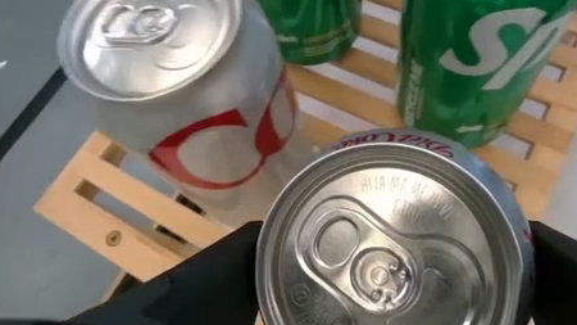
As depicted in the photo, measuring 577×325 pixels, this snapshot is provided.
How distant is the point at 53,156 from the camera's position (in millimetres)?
1494

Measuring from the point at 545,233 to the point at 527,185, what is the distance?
12.5 centimetres

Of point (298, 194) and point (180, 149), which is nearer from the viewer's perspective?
point (298, 194)

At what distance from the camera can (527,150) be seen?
0.677 ft

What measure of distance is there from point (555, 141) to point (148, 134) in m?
0.197

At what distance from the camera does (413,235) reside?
0.271ft

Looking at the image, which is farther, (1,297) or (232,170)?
(1,297)

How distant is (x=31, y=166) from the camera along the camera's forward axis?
1494 millimetres

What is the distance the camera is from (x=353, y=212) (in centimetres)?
8.7

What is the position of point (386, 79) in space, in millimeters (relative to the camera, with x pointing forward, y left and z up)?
(236, -57, 48)

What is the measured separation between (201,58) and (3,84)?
1927 millimetres

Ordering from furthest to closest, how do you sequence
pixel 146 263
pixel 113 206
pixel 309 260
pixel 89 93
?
pixel 113 206, pixel 146 263, pixel 89 93, pixel 309 260

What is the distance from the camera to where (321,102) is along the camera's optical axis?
0.240m

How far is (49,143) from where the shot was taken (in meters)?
1.518

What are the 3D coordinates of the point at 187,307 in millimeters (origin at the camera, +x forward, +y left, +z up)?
(68, 16, -23)

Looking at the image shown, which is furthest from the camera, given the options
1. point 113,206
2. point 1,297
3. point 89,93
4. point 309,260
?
point 1,297

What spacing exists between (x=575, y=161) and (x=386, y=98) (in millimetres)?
245

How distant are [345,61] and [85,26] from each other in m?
0.155

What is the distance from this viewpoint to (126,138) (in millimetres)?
124

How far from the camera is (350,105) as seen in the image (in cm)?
23.4

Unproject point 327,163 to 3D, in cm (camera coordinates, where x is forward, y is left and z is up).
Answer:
(9.0, -0.9, 0.0)

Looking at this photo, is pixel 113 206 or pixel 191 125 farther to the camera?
pixel 113 206
